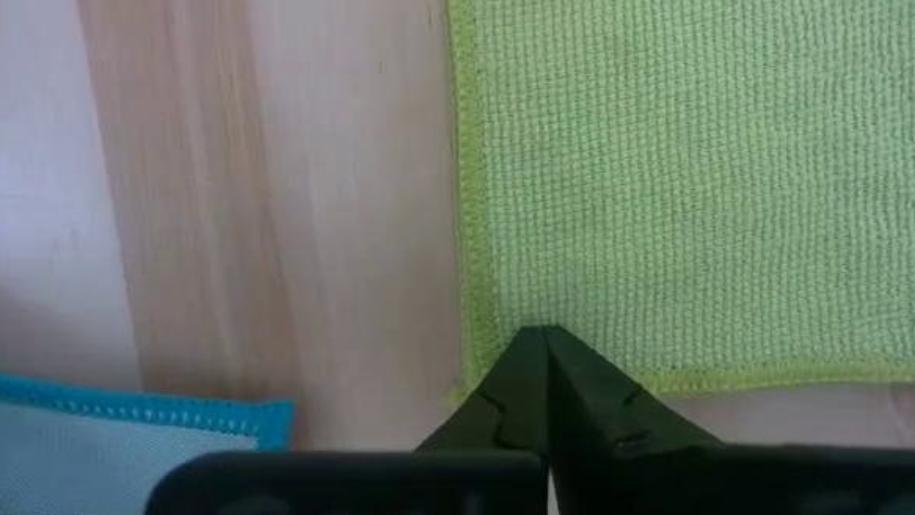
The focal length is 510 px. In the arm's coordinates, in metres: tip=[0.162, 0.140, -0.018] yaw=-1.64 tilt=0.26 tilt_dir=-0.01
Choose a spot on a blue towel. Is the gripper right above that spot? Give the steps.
Blue towel: at (83, 445)
Where the gripper would land: (537, 342)
Error right in the image ≈ -0.096 m
Error up in the image ≈ -0.021 m
Image right, in the arm's axes = (cos(yaw), sin(yaw)) = (cos(-1.64), sin(-1.64)) = (-0.069, -0.998)
Image up, in the arm's axes = (-sin(yaw), cos(yaw)) = (0.998, -0.069)
Move = error right × image right + error up × image up = -0.096 × (-0.069, -0.998) + (-0.021) × (0.998, -0.069) = (-0.014, 0.097) m
Goal = tip + move = (0.162, 0.140) + (-0.014, 0.097) = (0.148, 0.237) m
Length of the move = √((-0.014)² + 0.097²) = 0.098 m
Lined up (within 0.02 m)? 0.098 ≥ 0.02, so no
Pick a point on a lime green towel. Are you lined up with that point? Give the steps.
Lime green towel: at (725, 121)
Where the gripper would land: (537, 342)
Error right in the image ≈ 0.040 m
Error up in the image ≈ 0.047 m
Image right, in the arm's axes = (cos(yaw), sin(yaw)) = (cos(-1.64), sin(-1.64)) = (-0.069, -0.998)
Image up, in the arm's axes = (-sin(yaw), cos(yaw)) = (0.998, -0.069)
Move = error right × image right + error up × image up = 0.040 × (-0.069, -0.998) + 0.047 × (0.998, -0.069) = (0.044, -0.043) m
Goal = tip + move = (0.162, 0.140) + (0.044, -0.043) = (0.206, 0.097) m
Length of the move = √(0.044² + (-0.043)²) = 0.062 m
Lined up (within 0.02 m)? 0.062 ≥ 0.02, so no
